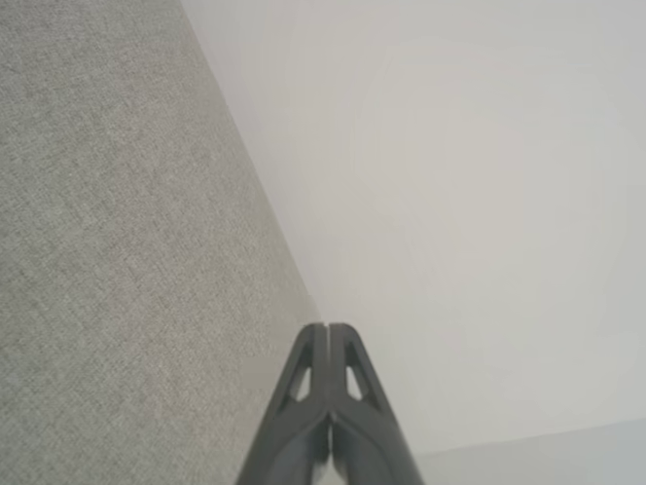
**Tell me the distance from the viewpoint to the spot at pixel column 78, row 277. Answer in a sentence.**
Measured from the camera, the spot at pixel column 78, row 277 is 19.2 centimetres away.

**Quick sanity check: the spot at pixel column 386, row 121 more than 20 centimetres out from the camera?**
yes

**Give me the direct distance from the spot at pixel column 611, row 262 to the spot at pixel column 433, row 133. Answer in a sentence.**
As the crow flies, the spot at pixel column 611, row 262 to the spot at pixel column 433, row 133 is 27.1 centimetres.

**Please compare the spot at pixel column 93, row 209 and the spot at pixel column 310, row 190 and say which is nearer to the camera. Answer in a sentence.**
In the depth comparison of the spot at pixel column 93, row 209 and the spot at pixel column 310, row 190, the closer one is the spot at pixel column 93, row 209.

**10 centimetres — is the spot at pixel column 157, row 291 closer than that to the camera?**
no

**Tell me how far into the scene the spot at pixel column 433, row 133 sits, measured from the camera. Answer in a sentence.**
The scene depth at the spot at pixel column 433, row 133 is 55.4 centimetres.

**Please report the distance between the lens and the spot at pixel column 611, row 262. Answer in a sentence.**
Relative to the camera, the spot at pixel column 611, row 262 sits at a depth of 57.2 centimetres.

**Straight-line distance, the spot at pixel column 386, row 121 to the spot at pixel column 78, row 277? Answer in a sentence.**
The real-world distance between the spot at pixel column 386, row 121 and the spot at pixel column 78, row 277 is approximately 43.5 centimetres.

